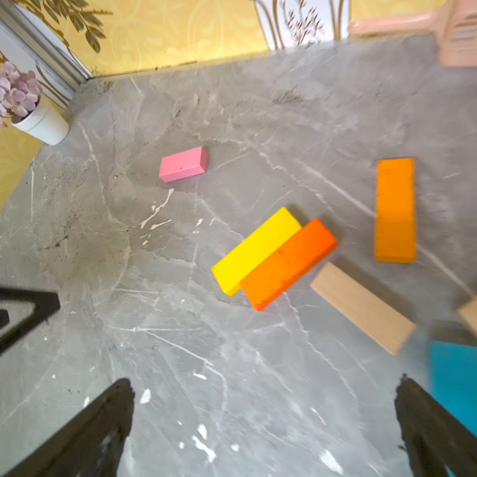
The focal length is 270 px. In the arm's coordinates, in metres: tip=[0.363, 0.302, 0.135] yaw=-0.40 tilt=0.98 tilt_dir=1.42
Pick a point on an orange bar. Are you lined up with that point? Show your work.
Orange bar: pixel (313, 242)
Where the gripper would land if lowered straight down: (319, 390)
Offset right in the image ≈ 0.008 m, after correcting for the viewing angle (in raw pixels, the point is left of the landing spot)
Offset up in the image ≈ 0.107 m
Image right, in the arm's axes = (cos(yaw), sin(yaw)) = (cos(-0.40), sin(-0.40)) = (0.921, -0.389)
Image up, in the arm's axes = (-sin(yaw), cos(yaw)) = (0.389, 0.921)
Move = offset right × image right + offset up × image up = 0.008 × (0.921, -0.389) + 0.107 × (0.389, 0.921) = (0.049, 0.095) m
Target = tip + move = (0.363, 0.302) + (0.049, 0.095) = (0.412, 0.397) m
Distance to move = √(0.049² + 0.095²) = 0.107 m
Lined up (within 0.02 m)? 0.107 ≥ 0.02, so no
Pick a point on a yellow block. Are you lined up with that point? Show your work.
Yellow block: pixel (281, 225)
Where the gripper would land if lowered straight down: (319, 390)
Offset right in the image ≈ -0.018 m
Offset up in the image ≈ 0.126 m
Image right, in the arm's axes = (cos(yaw), sin(yaw)) = (cos(-0.40), sin(-0.40)) = (0.921, -0.389)
Image up, in the arm's axes = (-sin(yaw), cos(yaw)) = (0.389, 0.921)
Move = offset right × image right + offset up × image up = -0.018 × (0.921, -0.389) + 0.126 × (0.389, 0.921) = (0.032, 0.123) m
Target = tip + move = (0.363, 0.302) + (0.032, 0.123) = (0.395, 0.425) m
Distance to move = √(0.032² + 0.123²) = 0.127 m
Lined up (within 0.02 m)? 0.127 ≥ 0.02, so no
